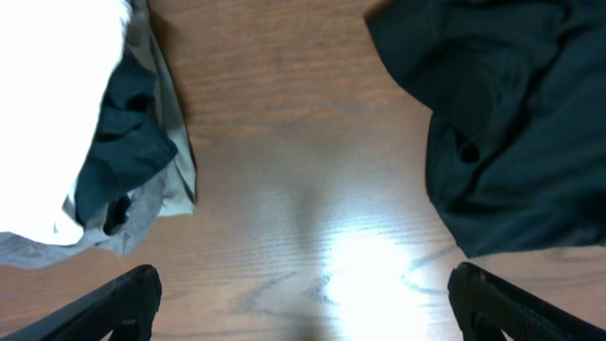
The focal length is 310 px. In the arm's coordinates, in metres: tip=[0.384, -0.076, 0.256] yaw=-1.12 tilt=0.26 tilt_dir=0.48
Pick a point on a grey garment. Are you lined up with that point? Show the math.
Grey garment: pixel (26, 254)
Going straight down, the gripper lands at: (305, 155)
Gap right in the picture ≈ -0.283 m
Gap up in the picture ≈ -0.095 m
Picture right, in the arm's axes = (cos(yaw), sin(yaw)) = (cos(-1.12), sin(-1.12)) = (0.436, -0.900)
Picture up, in the arm's axes = (-sin(yaw), cos(yaw)) = (0.900, 0.436)
Move = gap right * picture right + gap up * picture up = -0.283 * (0.436, -0.900) + (-0.095) * (0.900, 0.436) = (-0.209, 0.213) m
Goal = tip + move = (0.384, -0.076) + (-0.209, 0.213) = (0.175, 0.137) m
Length of the move = sqrt((-0.209)^2 + 0.213^2) = 0.298 m
Lined up (within 0.02 m)? 0.298 >= 0.02, so no
